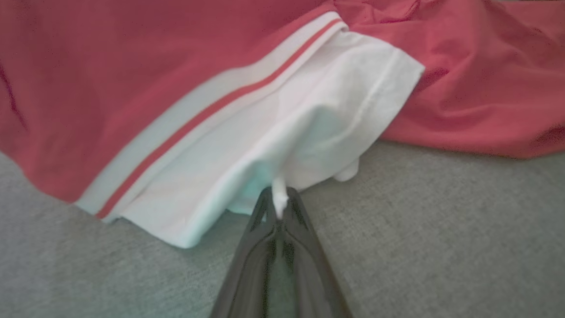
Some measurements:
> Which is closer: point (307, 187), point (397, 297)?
Point (397, 297).
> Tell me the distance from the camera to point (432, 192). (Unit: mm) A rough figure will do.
102 mm.
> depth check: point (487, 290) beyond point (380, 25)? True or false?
False.
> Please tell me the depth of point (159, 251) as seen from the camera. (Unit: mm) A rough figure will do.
82 mm.
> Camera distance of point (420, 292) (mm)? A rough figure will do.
77 mm.
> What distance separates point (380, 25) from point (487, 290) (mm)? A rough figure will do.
131 mm.
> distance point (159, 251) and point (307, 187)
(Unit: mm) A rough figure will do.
62 mm.
